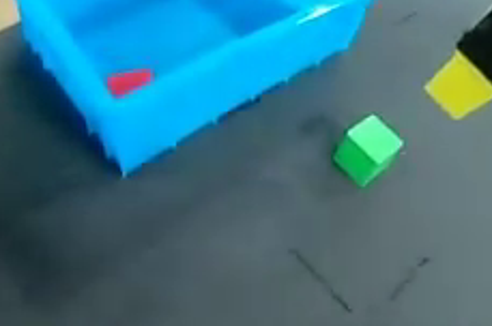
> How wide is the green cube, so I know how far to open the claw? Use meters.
0.041
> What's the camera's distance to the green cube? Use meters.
0.282
